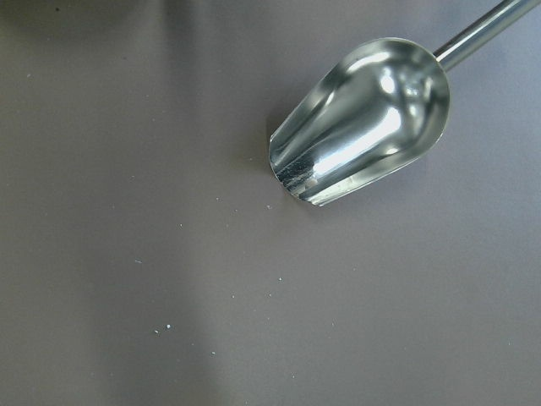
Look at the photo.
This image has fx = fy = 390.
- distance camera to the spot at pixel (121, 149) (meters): 0.323
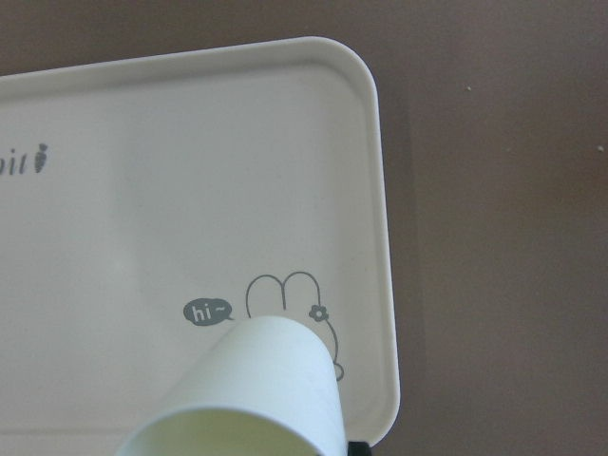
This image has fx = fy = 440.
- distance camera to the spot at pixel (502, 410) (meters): 0.238
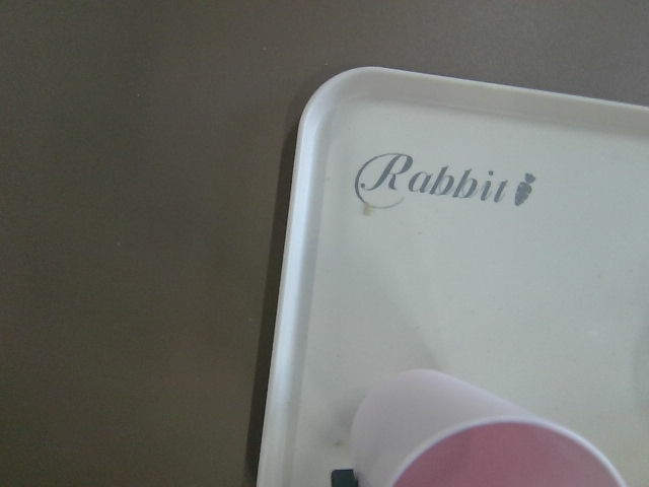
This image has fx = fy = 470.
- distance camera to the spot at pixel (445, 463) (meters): 0.212
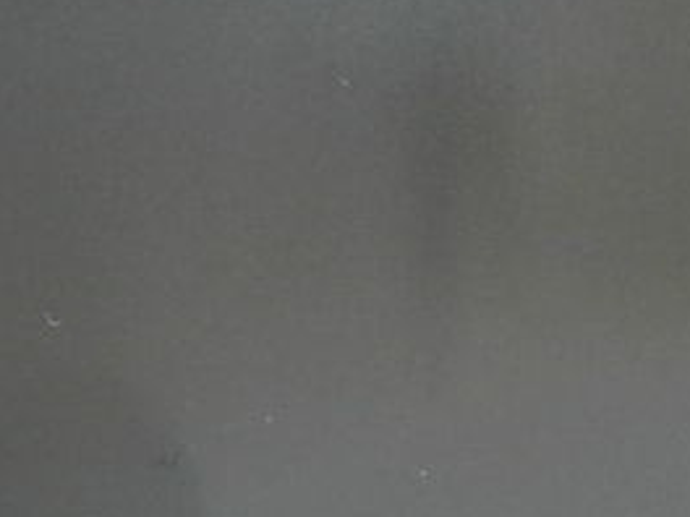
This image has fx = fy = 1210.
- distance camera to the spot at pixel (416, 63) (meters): 0.304
